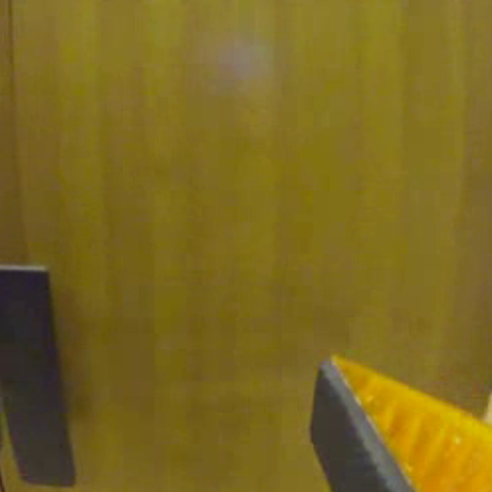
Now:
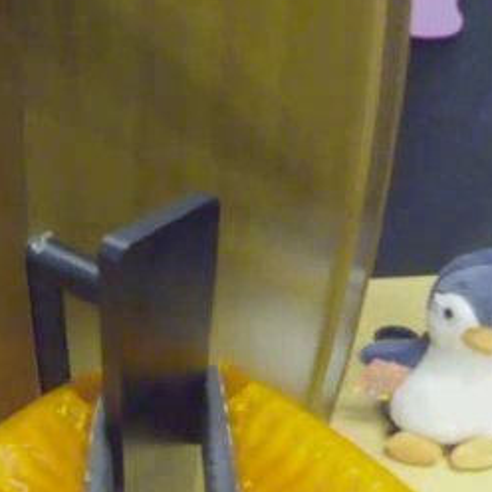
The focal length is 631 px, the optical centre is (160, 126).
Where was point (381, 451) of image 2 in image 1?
out of view
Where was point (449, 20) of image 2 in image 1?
out of view
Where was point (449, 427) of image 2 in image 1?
out of view
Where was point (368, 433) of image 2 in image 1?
out of view
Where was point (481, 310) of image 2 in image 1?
out of view
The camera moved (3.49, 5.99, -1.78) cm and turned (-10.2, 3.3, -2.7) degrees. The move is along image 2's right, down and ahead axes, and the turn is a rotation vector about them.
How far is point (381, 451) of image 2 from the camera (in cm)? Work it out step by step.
Same point in image 1: out of view, so can't triangulate
Depth by eye ≈ 48.3 cm
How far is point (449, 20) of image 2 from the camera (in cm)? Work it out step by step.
Same point in image 1: out of view, so can't triangulate
Depth by eye ≈ 86.2 cm
